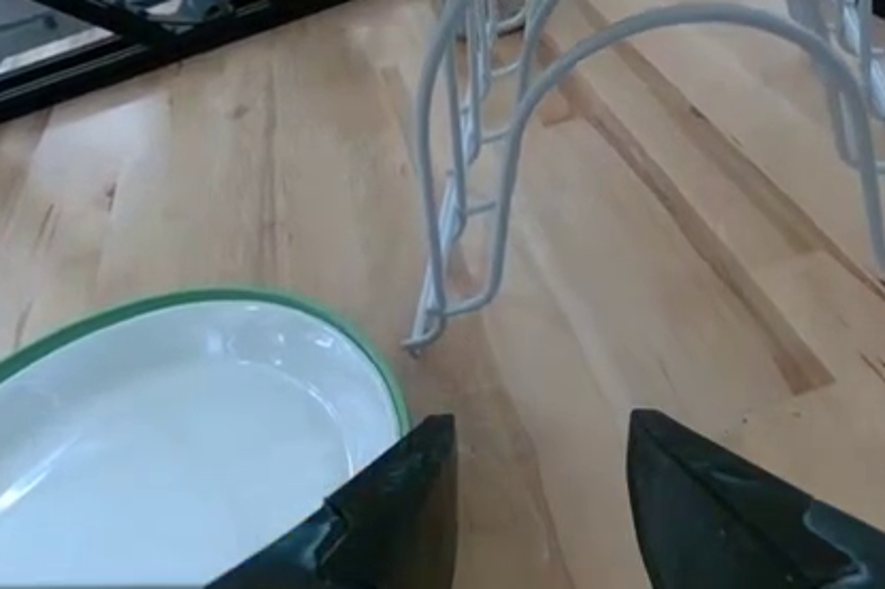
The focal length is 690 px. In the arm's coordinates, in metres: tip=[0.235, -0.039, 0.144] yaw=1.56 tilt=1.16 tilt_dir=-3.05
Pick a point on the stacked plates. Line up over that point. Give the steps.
Stacked plates: pixel (92, 466)
Going straight down, the gripper lands: below the image
Error right in the image ~ -0.208 m
Error up in the image ~ 0.106 m
Image right, in the arm's axes = (cos(yaw), sin(yaw)) = (cos(1.56), sin(1.56)) = (0.011, 1.000)
Image up, in the arm's axes = (-sin(yaw), cos(yaw)) = (-1.000, 0.011)
Move = error right * image right + error up * image up = -0.208 * (0.011, 1.000) + 0.106 * (-1.000, 0.011) = (-0.108, -0.207) m
Target = tip + move = (0.235, -0.039) + (-0.108, -0.207) = (0.127, -0.246) m
Length of the move = sqrt((-0.108)**2 + (-0.207)**2) = 0.233 m
Lined up already (within 0.02 m)? 0.233 >= 0.02, so no
